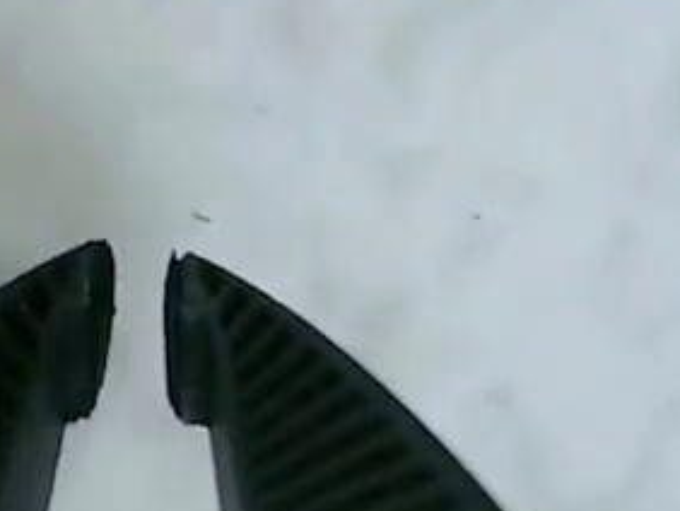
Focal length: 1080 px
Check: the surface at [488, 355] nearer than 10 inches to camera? Yes
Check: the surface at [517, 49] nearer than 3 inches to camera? No
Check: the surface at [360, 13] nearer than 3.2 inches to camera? No
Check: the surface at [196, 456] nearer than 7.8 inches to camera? Yes
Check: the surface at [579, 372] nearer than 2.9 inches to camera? No
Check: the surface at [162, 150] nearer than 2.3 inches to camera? No
